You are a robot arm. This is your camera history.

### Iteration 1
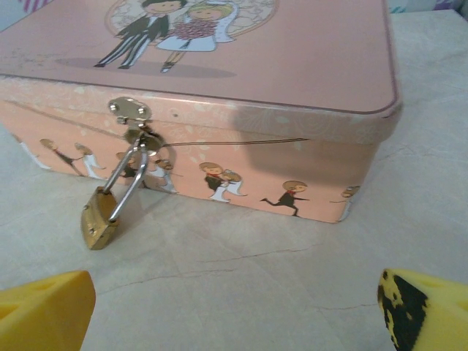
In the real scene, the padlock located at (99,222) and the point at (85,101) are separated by 0.067 meters, point to point.

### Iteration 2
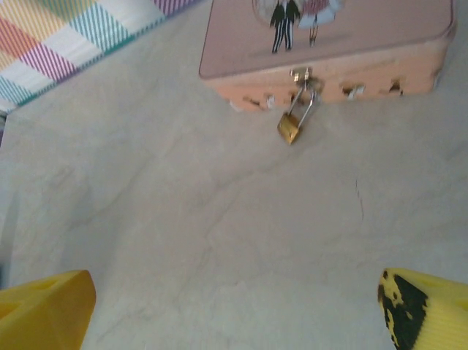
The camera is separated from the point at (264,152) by 0.365 meters.
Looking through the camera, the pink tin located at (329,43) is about 0.265 meters away.

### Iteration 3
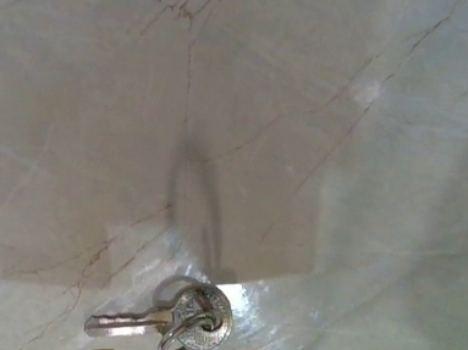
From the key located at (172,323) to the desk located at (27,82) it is 0.062 meters.

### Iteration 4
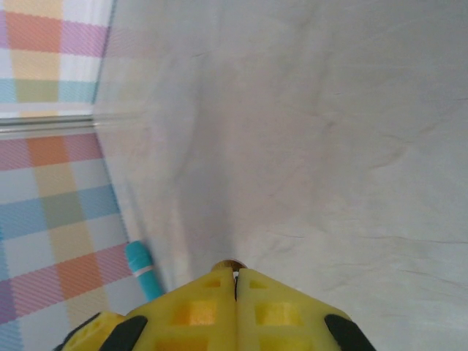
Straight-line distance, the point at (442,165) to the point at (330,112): 0.083 meters.
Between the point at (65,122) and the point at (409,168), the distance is 0.872 meters.
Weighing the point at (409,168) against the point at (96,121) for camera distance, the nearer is the point at (409,168).
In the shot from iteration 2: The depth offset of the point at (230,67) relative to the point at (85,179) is -0.213 meters.

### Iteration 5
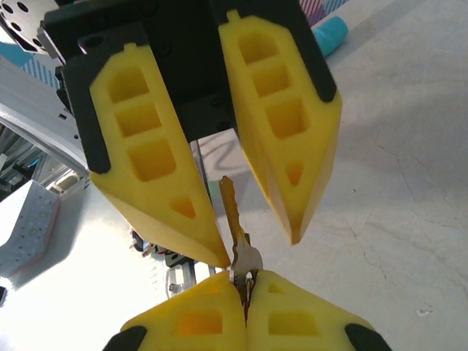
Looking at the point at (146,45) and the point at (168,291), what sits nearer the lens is the point at (146,45).
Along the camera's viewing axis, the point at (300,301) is 0.073 meters out.

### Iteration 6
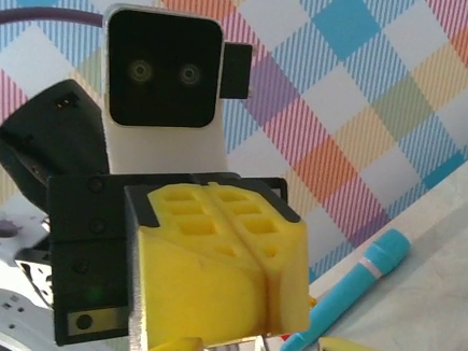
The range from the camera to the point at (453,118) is 0.746 meters.
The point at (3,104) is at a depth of 0.697 meters.
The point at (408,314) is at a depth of 0.488 meters.
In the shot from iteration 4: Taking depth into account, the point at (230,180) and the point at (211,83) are 0.115 meters apart.
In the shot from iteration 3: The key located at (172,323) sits 0.110 meters from the camera.
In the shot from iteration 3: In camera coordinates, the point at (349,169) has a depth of 0.103 meters.
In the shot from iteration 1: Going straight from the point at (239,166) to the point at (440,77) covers 0.241 meters.
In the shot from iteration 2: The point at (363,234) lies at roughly 0.287 meters from the camera.
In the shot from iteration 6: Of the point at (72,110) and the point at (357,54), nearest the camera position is the point at (72,110).
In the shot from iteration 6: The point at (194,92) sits 0.167 meters from the camera.
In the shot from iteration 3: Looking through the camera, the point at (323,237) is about 0.108 meters away.
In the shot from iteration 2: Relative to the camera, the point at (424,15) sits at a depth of 0.229 meters.
